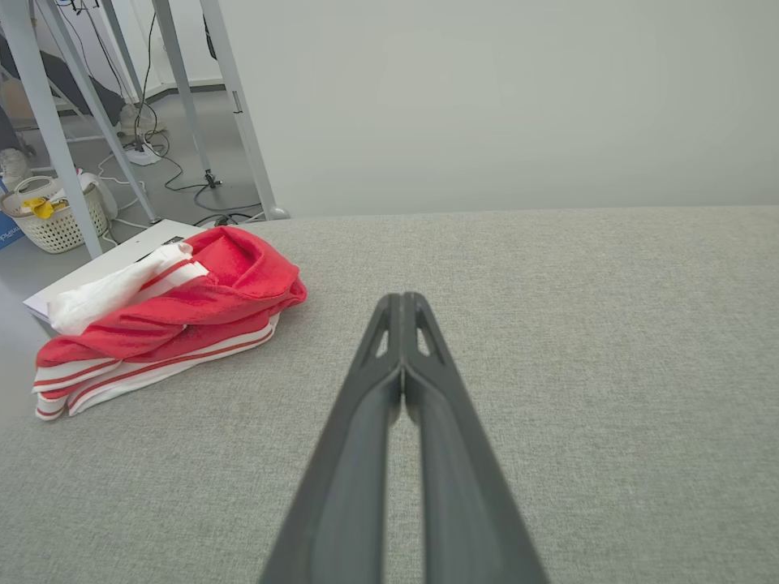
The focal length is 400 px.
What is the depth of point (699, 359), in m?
0.242
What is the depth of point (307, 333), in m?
0.293
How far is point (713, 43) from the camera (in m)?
0.459
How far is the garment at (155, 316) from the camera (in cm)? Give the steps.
Real span ≈ 17.0 cm
Edges: (36, 361), (292, 265)
Span in the image = √((292 − 36)² + (361 − 265)²) = 273 px
Depth = focal length × real span ÷ span in the image = 400 × 17.0 ÷ 273 = 24.9 cm
